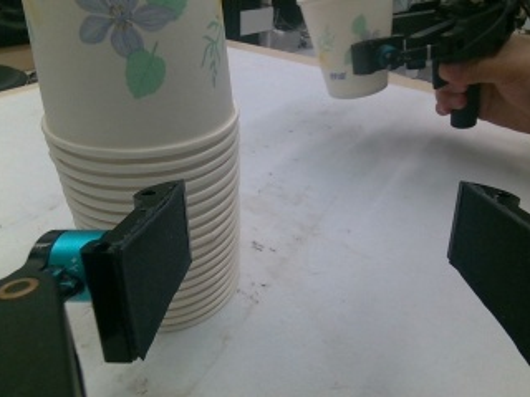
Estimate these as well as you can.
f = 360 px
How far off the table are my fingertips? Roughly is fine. 81mm
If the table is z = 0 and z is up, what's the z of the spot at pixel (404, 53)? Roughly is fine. 94mm
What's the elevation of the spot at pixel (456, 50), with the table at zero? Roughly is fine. 100mm
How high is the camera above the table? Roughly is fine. 152mm
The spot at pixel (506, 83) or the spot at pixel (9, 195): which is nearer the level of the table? The spot at pixel (9, 195)
